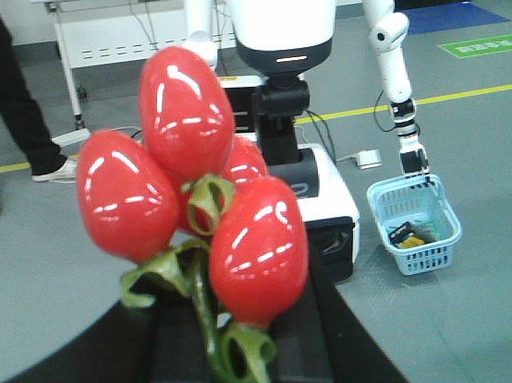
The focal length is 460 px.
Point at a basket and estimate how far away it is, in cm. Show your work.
Pixel: (400, 199)
Edges: (402, 177), (433, 269)
Span in the image = √((433 - 402)² + (269 - 177)²) = 97 px
Actual span ≈ 33.4 cm
Distance from the camera = focal length × actual span / span in the image = 460 × 33.4 / 97 = 158.4 cm
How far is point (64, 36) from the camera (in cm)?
252.8
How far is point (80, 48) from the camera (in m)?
2.574
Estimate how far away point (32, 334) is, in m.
1.518
